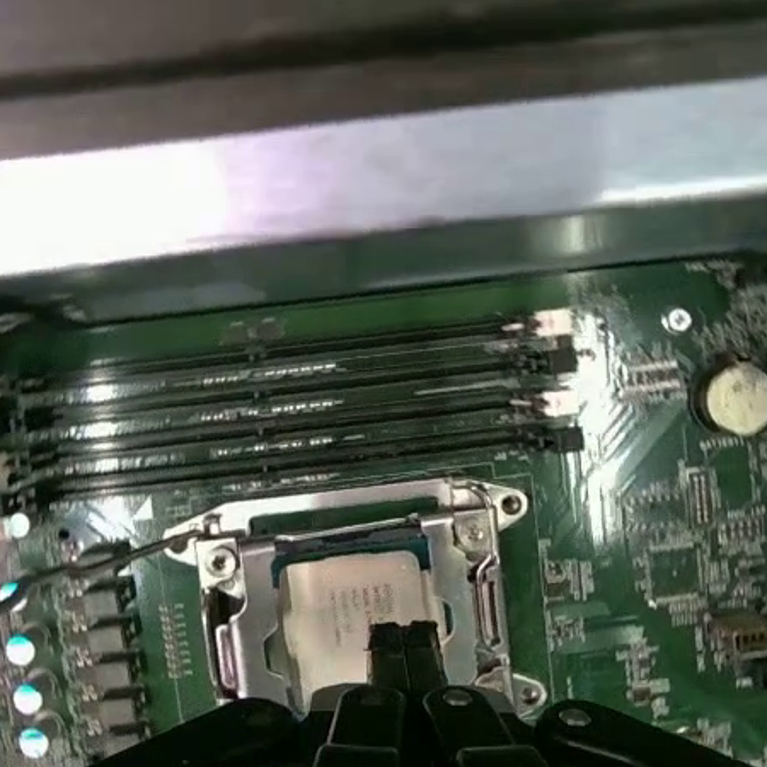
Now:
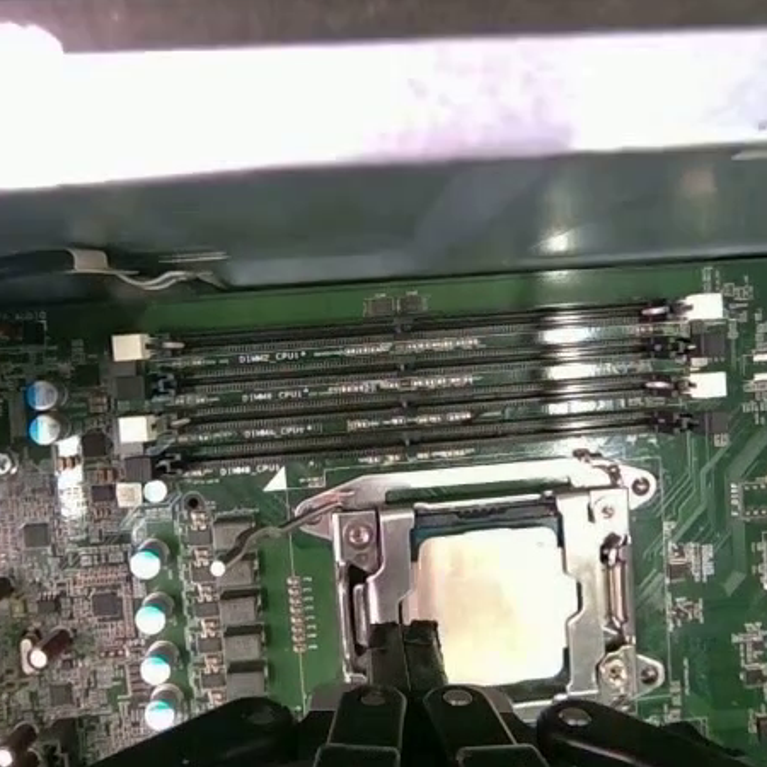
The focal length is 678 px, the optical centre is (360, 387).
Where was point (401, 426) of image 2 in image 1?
[263, 453]
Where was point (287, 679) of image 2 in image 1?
[164, 704]
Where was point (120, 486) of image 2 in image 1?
out of view
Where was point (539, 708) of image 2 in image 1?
hidden
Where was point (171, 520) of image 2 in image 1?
[43, 552]
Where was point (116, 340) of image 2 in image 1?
out of view
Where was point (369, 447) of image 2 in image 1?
[231, 474]
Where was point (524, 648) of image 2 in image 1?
hidden
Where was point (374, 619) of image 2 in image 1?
[238, 646]
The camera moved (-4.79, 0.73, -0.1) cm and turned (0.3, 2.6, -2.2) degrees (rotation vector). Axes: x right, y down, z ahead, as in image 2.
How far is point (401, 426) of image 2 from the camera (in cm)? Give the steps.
In image 1: (263, 453)
Lens distortion: small
With the camera's turn undone = (263, 453) rotated by (-0.3, -2.6, 2.2) degrees = (229, 453)
Shift in x = 229 - 401 = -172 px
Pixels from centre = 229 - 360 = -131 px
Depth = (focal length * move right - pixels from centre * move ahead) / shift = (678 * (-4.79) - (-131) * (-0.1)) / (-172) = (-3247.62 - 13.1) / (-172) = -3260.72 / (-172) = 19.0 cm
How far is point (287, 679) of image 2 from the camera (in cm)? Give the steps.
In image 1: (164, 704)
Lens distortion: small
With the camera's turn undone = (164, 704) rotated by (-0.3, -2.6, 2.2) degrees = (117, 705)
Shift in x = 117 - 287 = -170 px
Pixels from centre = 117 - 360 = -243 px
Depth = (focal length * move right - pixels from centre * move ahead) / shift = (678 * (-4.79) - (-243) * (-0.1)) / (-170) = (-3247.62 - 24.3) / (-170) = -3271.92 / (-170) = 19.2 cm
